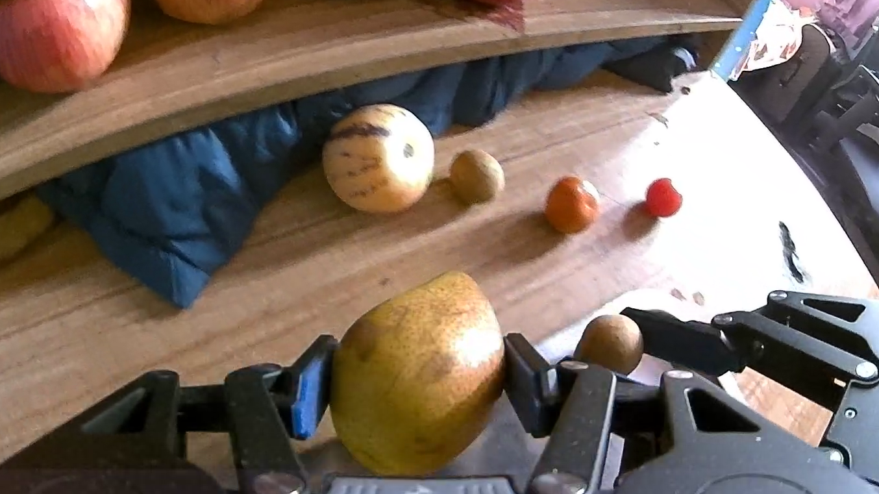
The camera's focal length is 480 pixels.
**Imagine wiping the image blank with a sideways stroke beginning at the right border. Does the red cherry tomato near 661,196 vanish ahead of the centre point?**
yes

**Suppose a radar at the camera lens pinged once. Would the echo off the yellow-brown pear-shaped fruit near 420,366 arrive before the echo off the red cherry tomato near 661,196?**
yes

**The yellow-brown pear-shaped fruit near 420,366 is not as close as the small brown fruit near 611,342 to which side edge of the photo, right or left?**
right

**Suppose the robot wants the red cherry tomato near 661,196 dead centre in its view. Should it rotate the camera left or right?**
right

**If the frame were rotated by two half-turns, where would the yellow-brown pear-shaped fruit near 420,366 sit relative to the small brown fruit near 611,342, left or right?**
left

